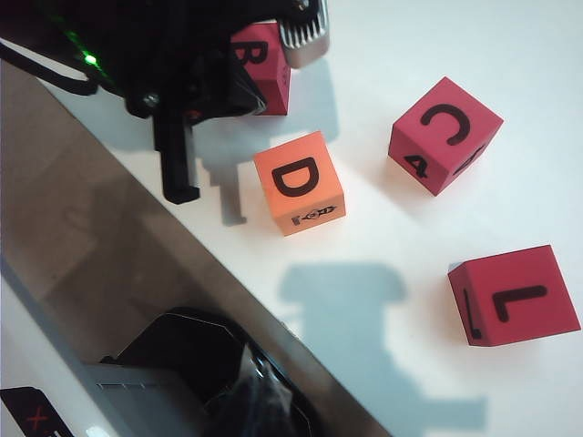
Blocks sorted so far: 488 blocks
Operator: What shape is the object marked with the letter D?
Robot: A cube
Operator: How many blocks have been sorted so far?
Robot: 488 blocks
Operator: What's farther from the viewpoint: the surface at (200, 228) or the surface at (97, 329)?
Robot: surface at (97, 329)
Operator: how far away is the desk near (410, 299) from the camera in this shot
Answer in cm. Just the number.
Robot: 29.7
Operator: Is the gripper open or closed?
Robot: The gripper is open.
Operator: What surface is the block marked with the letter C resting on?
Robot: The block marked C is on a white tabletop.
